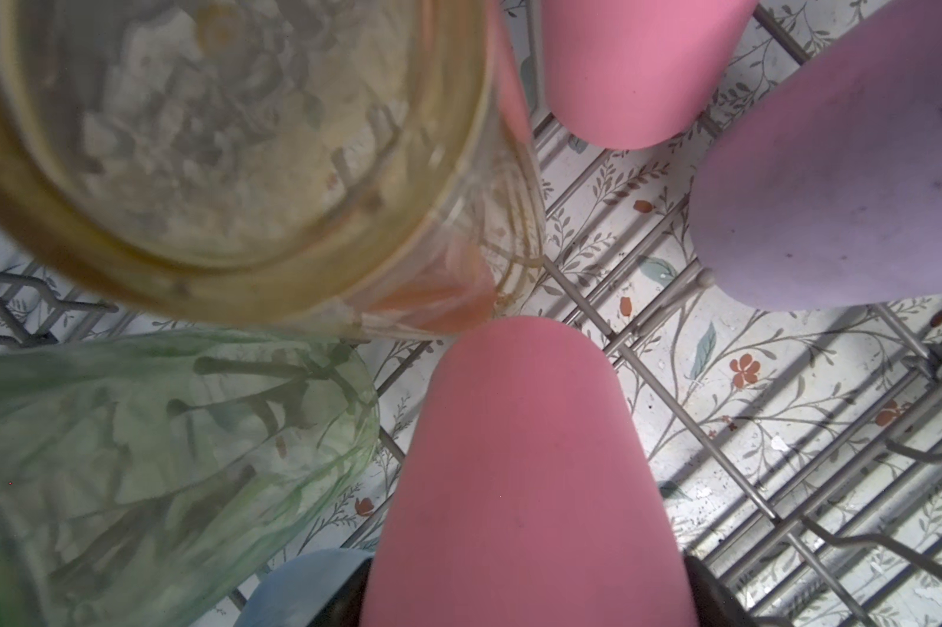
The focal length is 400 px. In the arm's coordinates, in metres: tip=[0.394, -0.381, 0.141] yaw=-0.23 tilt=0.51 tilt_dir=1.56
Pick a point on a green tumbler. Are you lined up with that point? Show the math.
Green tumbler: at (164, 428)
Going straight down, the gripper lands at: (552, 461)
Gap right in the picture ≈ -0.070 m
Gap up in the picture ≈ 0.037 m
Picture right, in the arm's axes = (cos(yaw), sin(yaw)) = (cos(-0.23), sin(-0.23)) = (0.974, -0.228)
Picture up, in the arm's axes = (-sin(yaw), cos(yaw)) = (0.228, 0.974)
Move = gap right × picture right + gap up × picture up = -0.070 × (0.974, -0.228) + 0.037 × (0.228, 0.974) = (-0.060, 0.052) m
New position = tip + move = (0.394, -0.381) + (-0.060, 0.052) = (0.334, -0.329) m
Length of the move = √((-0.060)² + 0.052²) = 0.079 m
Lined up (within 0.02 m)? 0.079 ≥ 0.02, so no
